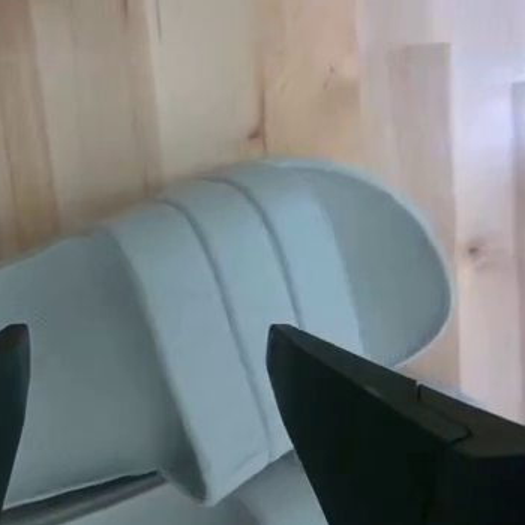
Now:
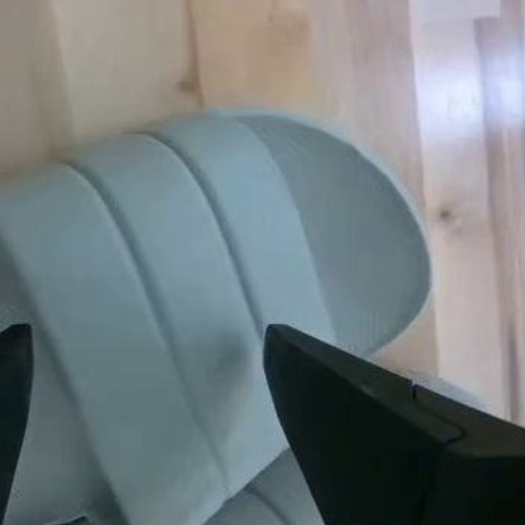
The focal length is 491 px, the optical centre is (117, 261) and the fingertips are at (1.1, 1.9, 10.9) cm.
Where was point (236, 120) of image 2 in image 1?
[291, 170]
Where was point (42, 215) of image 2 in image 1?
[152, 241]
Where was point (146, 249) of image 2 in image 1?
[223, 270]
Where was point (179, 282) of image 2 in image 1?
[246, 301]
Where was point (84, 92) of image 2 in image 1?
[174, 141]
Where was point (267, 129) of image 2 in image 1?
[316, 179]
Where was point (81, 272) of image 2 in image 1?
[178, 284]
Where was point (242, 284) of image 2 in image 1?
[293, 306]
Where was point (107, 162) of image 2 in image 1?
[196, 203]
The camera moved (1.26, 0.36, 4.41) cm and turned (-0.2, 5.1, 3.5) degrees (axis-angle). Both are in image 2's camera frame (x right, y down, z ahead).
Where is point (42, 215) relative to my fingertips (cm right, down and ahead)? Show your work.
Same point in image 1: (152, 241)
Lens distortion: small
Without the rotation = (152, 241) rotated by (0.2, -5.1, -3.5) degrees = (107, 239)
Parallax in x = 107 - 42 = 65 px
Pixels from centre = 107 - 117 = -10 px
Depth = (focal length * move right - pixels from centre * move ahead) / parallax = (491 * 1.26 - (-10) * 4.41) / 65 = (618.66 - (-44.1)) / 65 = 662.76 / 65 = 10.2 cm
Right of the camera = (x - centre x) * depth / focal length = (42 - 117) * 10.2 / 491 = -1.6 cm
Down from the camera = (y - centre y) * depth / focal length = (215 - 261) * 10.2 / 491 = -1.0 cm
From the fingertips = (right, down, depth) - fingertips = (-1.6, -1.0, 10.2) - (1.1, 1.9, 10.9) = (-2.7, -2.9, -0.7) cm
Between the fingers? no
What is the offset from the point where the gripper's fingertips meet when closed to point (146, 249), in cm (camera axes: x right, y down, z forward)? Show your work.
Same point in image 1: (223, 270)
Lens distortion: small
Without the rotation = (223, 270) rotated by (0.2, -5.1, -3.5) degrees = (178, 263)
Parallax in x = 178 - 146 = 32 px
Pixels from centre = 178 - 117 = 61 px
Depth = (focal length * move right - pixels from centre * move ahead) / parallax = (491 * 1.26 - 61 * 4.41) / 32 = (618.66 - 269.01) / 32 = 349.65 / 32 = 10.9 cm
Right of the camera = (x - centre x) * depth / focal length = (146 - 117) * 10.9 / 491 = 0.6 cm
Down from the camera = (y - centre y) * depth / focal length = (249 - 261) * 10.9 / 491 = -0.3 cm
From the fingertips = (right, down, depth) - fingertips = (0.6, -0.3, 10.9) - (1.1, 1.9, 10.9) = (-0.5, -2.2, 0.0) cm
Between the fingers? no
